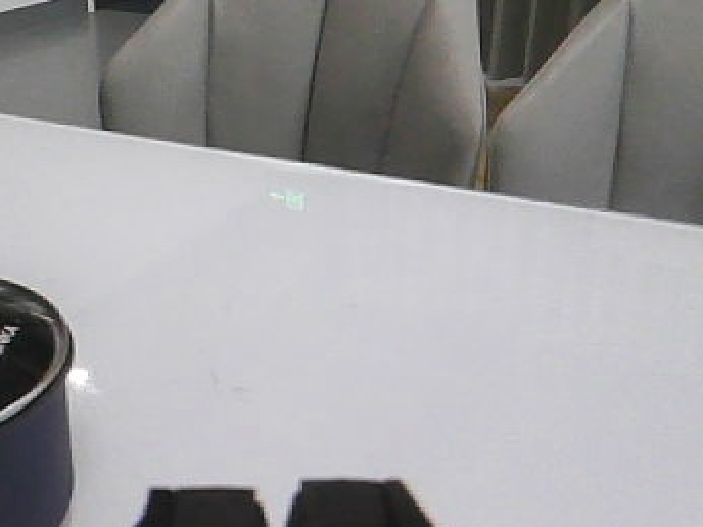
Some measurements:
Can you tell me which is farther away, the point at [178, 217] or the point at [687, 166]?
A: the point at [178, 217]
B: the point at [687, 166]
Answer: B
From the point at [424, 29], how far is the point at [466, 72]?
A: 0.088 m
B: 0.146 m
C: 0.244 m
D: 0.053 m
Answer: A
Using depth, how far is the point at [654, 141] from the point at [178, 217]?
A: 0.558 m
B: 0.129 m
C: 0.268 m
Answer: A
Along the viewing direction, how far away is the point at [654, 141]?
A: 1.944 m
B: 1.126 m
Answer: B
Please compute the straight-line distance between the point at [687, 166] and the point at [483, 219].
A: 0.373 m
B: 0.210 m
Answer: A
